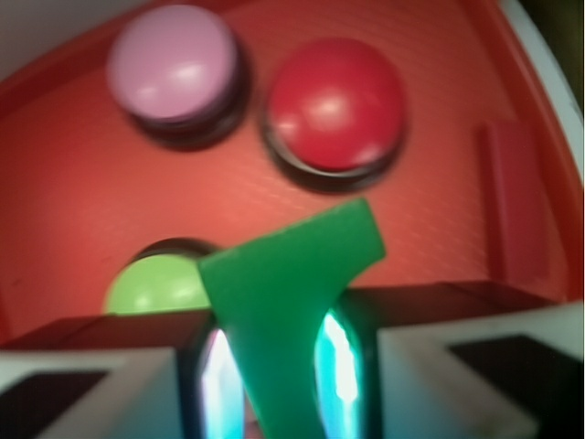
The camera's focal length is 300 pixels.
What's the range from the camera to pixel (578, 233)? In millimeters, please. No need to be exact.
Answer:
164
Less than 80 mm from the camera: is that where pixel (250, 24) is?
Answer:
no
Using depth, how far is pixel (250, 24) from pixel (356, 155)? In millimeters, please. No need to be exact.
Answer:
119
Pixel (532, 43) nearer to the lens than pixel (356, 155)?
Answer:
no
